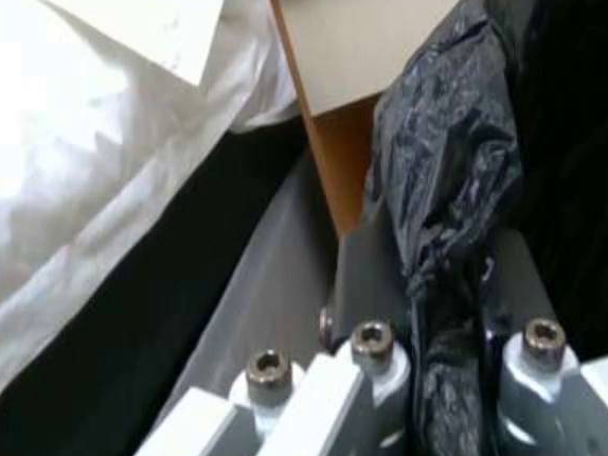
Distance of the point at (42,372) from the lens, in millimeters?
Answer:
About 431 mm.
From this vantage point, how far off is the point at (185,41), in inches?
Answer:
About 19.5 in.
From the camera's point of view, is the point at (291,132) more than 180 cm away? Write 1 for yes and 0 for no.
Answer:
0
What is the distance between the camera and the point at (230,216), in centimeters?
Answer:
About 72.1 cm.
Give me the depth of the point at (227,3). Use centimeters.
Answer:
About 59.8 cm.
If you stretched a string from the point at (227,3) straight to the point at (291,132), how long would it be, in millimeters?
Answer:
About 385 mm.
